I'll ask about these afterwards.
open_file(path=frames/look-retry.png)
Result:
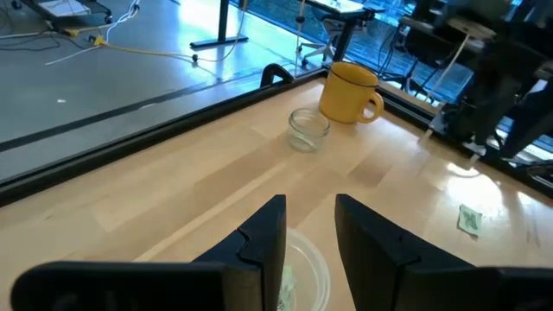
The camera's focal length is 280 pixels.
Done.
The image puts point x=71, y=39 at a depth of 242cm.
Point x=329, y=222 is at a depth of 39cm.
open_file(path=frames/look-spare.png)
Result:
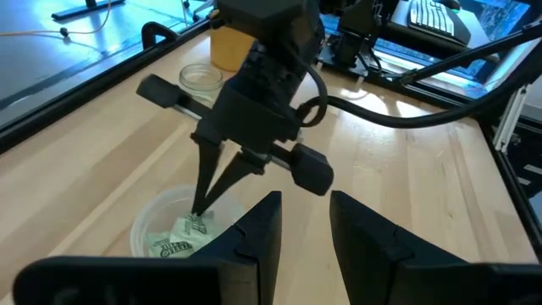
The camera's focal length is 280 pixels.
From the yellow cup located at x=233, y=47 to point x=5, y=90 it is 191cm.
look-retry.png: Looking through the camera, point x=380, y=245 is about 7cm away.
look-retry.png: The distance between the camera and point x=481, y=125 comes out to 59cm.
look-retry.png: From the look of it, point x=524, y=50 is 41cm from the camera.
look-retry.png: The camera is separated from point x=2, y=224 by 29cm.
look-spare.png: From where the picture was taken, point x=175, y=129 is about 43cm away.
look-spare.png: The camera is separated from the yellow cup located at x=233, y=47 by 54cm.
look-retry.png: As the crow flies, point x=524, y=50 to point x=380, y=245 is 52cm.
